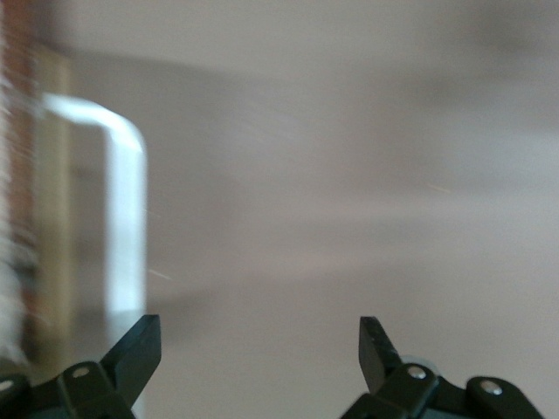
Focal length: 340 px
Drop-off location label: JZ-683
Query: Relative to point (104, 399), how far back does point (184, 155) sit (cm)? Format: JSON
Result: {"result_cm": 21.3}
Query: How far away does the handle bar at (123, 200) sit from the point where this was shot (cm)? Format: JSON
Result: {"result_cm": 28.8}
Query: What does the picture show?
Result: Two black gripper fingers are at the bottom, in front of a blurry greyish surface with a pale, bent bar and a brownish vertical edge on the left.
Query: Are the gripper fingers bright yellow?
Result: No, the gripper fingers are black.
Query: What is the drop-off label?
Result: The drop-off label is JZ-683.
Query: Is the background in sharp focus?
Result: No, the background is quite blurry.
